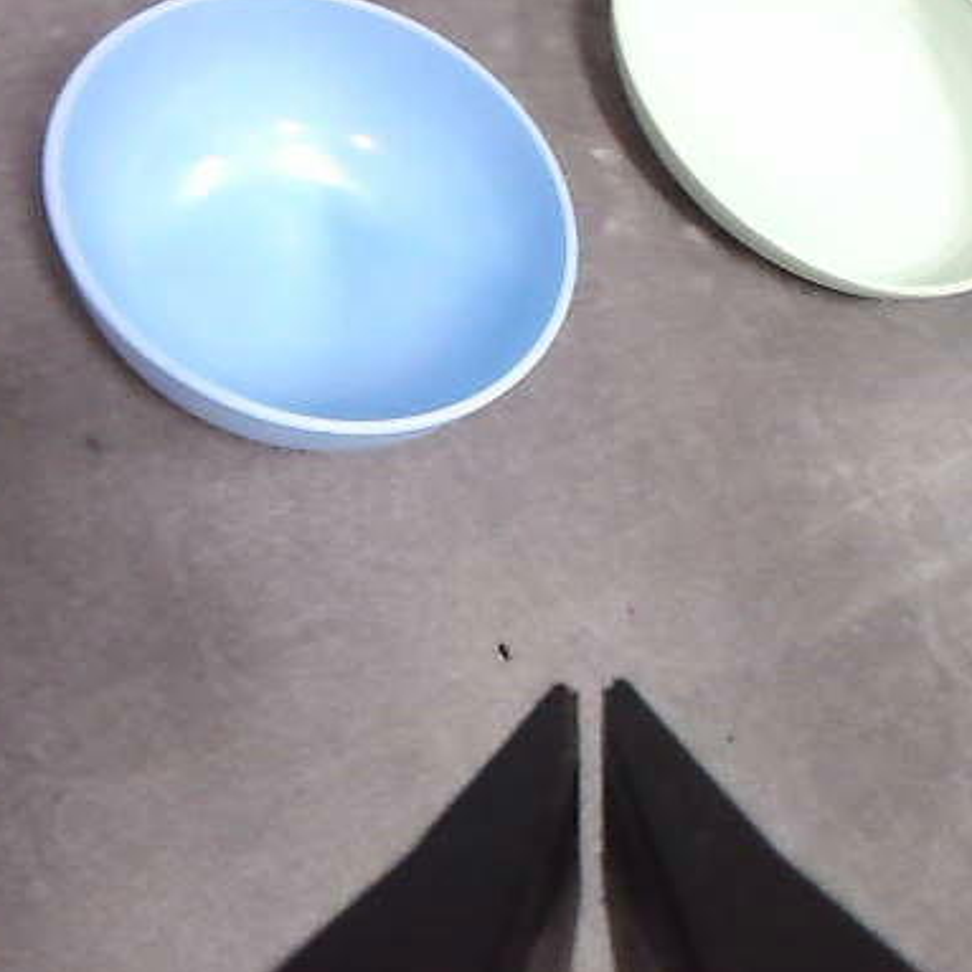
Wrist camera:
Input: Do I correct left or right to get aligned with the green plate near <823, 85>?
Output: Right.
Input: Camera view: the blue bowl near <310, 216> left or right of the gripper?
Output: Left.
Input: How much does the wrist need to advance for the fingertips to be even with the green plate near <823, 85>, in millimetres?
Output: Approx. 398 mm.
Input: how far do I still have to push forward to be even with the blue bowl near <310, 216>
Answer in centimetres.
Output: Approx. 24.5 cm.
